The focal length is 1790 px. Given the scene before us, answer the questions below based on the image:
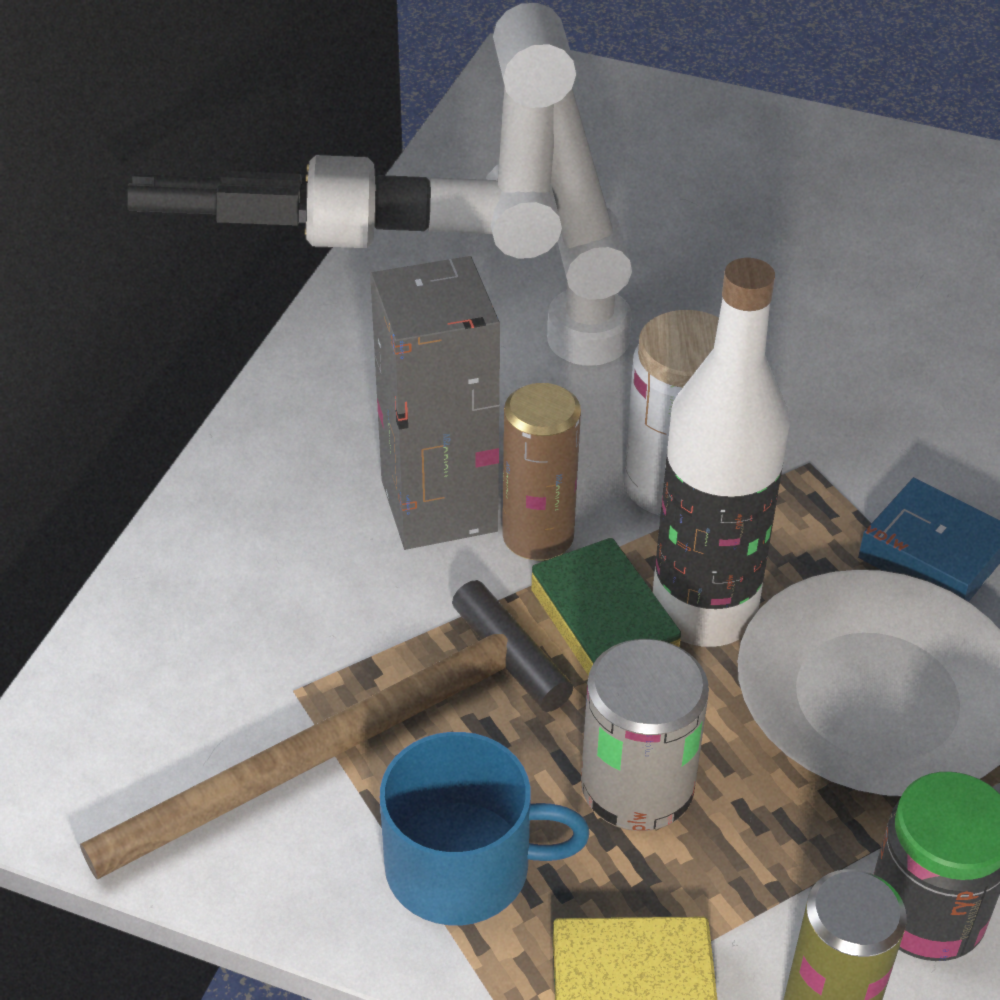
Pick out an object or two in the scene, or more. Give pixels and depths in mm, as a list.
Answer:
- can (540, 470): 1244 mm
- mug (463, 815): 1152 mm

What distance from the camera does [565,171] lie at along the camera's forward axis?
52.73 inches

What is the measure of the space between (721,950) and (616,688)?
0.17 meters

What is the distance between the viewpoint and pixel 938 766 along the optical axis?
46.21 inches

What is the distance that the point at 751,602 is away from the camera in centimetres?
124.1

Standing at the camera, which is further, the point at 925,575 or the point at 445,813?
the point at 925,575

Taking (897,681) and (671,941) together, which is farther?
(897,681)

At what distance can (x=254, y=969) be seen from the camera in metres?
1.10

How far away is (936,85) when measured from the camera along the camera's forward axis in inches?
137.07

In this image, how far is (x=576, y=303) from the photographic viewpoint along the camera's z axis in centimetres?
144.0

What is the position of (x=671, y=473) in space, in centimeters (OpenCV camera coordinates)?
(11.2, -1.7, 117.1)

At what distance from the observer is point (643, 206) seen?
1.62m

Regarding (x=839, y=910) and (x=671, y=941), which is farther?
(x=671, y=941)

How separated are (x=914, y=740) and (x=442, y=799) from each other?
318 mm

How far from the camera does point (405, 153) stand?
65.99 inches

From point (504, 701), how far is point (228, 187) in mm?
427

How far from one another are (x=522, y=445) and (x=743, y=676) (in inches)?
8.54

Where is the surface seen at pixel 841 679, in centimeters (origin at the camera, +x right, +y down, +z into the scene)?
(23.5, 12.3, 123.2)
